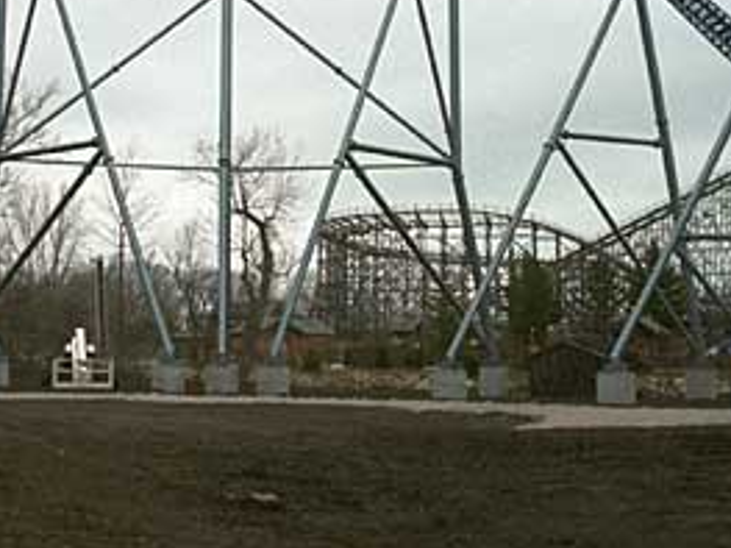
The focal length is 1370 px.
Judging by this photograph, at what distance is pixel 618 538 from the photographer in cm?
868

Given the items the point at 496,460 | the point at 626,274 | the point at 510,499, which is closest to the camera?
the point at 510,499

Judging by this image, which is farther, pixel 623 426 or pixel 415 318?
pixel 415 318

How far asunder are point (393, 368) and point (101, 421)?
22661 millimetres

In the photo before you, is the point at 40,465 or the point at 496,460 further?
the point at 496,460

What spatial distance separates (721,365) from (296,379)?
1223cm

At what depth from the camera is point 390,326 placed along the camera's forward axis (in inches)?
2073

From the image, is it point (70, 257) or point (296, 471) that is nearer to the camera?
point (296, 471)

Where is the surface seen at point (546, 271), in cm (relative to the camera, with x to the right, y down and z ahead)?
(489, -10, 3822)

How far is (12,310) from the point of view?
43847 millimetres

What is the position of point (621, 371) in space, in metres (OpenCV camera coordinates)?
(4.01, 1.52, 22.32)

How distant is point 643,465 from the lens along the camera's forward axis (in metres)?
12.4

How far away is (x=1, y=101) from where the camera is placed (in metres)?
23.7

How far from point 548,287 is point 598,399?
13.8m

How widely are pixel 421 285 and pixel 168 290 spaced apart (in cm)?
2032

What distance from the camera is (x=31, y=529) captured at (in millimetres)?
7900

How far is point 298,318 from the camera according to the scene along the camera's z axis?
61.0 meters

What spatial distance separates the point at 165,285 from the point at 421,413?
47936 millimetres

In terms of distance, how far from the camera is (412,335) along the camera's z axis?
156ft

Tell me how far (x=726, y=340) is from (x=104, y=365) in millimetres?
19005

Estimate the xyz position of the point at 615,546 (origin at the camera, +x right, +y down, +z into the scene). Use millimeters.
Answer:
(1461, 1600, 8387)

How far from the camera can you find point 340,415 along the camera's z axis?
1784cm

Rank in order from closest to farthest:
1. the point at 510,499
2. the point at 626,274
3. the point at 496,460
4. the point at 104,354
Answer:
1. the point at 510,499
2. the point at 496,460
3. the point at 104,354
4. the point at 626,274
